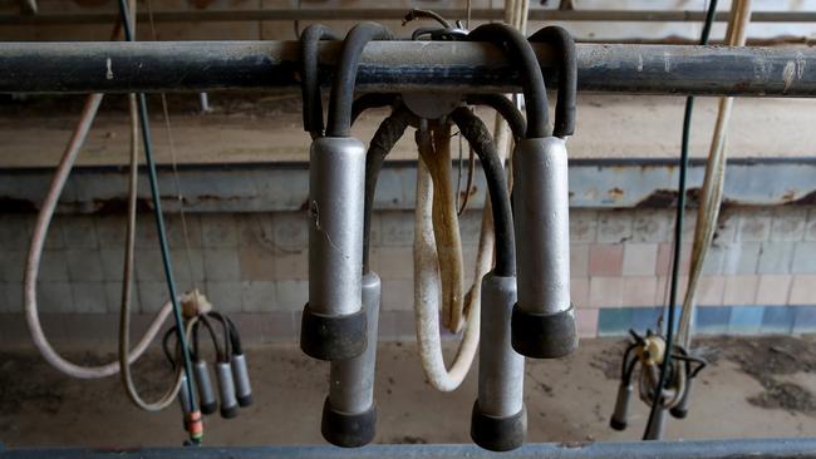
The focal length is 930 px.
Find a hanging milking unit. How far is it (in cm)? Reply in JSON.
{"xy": [354, 207], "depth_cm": 77.9}
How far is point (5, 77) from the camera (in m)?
0.859
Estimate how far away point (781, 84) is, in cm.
87.4
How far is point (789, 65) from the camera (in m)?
0.872
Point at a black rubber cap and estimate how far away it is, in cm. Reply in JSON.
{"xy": [333, 335], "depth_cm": 79.7}
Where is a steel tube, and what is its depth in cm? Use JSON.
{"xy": [362, 365], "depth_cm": 92.1}
